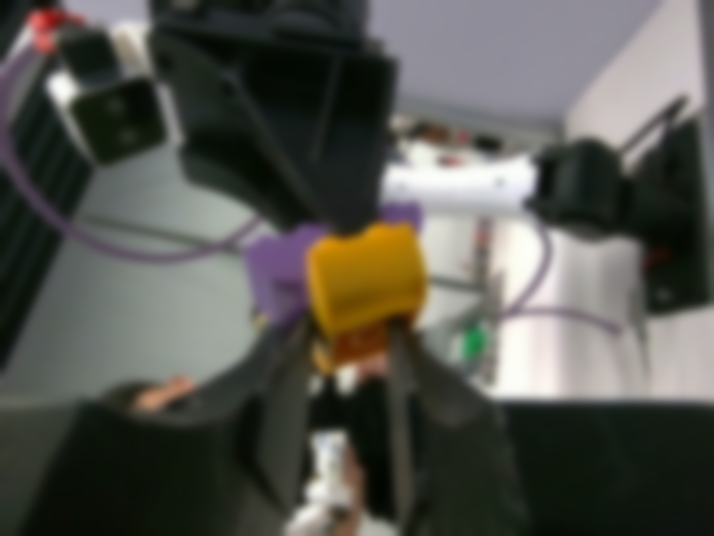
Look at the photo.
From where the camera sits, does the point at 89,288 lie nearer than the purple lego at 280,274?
no
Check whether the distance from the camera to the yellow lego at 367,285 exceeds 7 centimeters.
yes
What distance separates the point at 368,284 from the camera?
12.7 centimeters
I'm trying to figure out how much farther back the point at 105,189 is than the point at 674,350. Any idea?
213.8 centimeters
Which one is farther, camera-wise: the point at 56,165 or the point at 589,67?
the point at 56,165
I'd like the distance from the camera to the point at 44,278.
245.7 centimeters
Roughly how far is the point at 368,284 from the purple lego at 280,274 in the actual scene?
3.0 centimeters
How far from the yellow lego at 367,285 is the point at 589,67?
69.3 centimeters
